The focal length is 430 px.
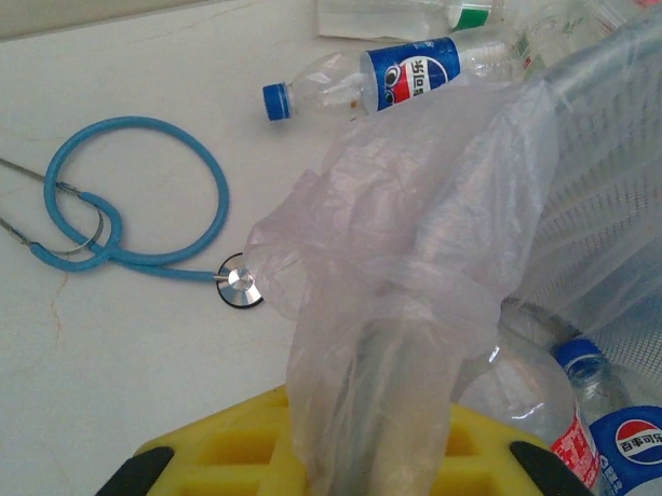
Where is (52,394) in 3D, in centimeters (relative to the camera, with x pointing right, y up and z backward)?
(-20.9, -11.0, -31.8)

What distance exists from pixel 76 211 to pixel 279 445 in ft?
1.210

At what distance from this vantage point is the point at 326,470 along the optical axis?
61 mm

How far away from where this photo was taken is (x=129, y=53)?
41.7 cm

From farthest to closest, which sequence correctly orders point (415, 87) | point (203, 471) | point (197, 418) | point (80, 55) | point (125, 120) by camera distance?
point (80, 55) > point (125, 120) > point (415, 87) > point (197, 418) > point (203, 471)

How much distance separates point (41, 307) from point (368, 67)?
33.1 centimetres

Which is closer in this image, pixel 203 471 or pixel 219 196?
pixel 203 471

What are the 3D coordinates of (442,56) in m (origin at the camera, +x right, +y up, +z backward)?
(0.096, 0.165, -0.362)

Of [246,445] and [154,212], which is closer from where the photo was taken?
[246,445]

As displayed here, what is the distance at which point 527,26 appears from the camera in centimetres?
40.8

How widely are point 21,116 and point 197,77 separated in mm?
164

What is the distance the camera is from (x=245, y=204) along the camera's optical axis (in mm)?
373

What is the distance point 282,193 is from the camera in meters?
0.378

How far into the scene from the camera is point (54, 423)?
1.024 ft

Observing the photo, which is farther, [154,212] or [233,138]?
[233,138]

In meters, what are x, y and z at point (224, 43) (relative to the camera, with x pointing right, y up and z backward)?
(-0.108, 0.207, -0.426)

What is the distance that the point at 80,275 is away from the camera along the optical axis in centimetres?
34.7

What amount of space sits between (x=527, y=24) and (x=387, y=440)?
0.466 metres

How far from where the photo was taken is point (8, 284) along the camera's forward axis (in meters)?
0.342

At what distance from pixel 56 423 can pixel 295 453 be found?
0.331 metres

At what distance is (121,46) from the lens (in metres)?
0.419

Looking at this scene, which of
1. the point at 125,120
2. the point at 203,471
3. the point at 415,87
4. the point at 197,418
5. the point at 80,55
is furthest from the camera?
the point at 80,55

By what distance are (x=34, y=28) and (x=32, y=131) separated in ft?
0.438
